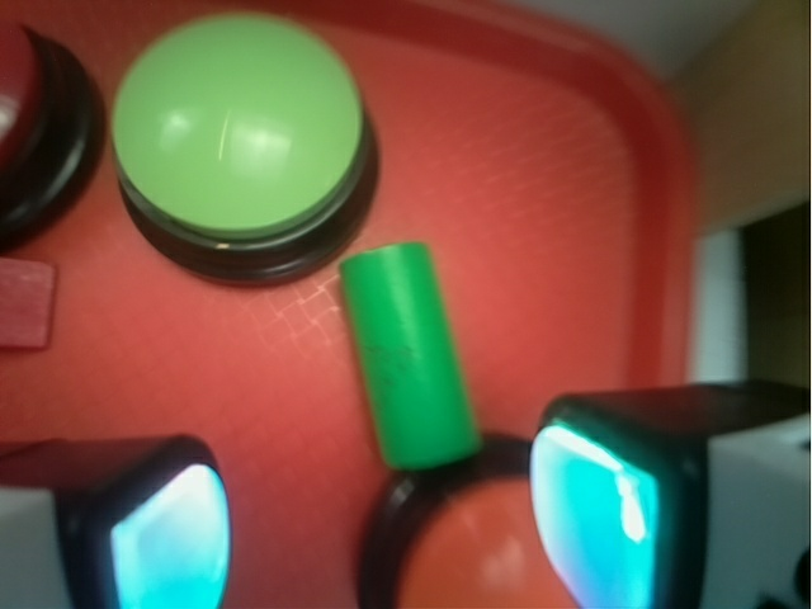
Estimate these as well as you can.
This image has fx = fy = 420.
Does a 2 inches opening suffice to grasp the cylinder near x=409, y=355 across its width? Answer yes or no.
Yes
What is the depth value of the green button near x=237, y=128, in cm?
11.3 centimetres
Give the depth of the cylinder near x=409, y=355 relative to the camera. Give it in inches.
4.5 inches
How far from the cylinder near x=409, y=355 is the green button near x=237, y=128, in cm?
7.8 centimetres
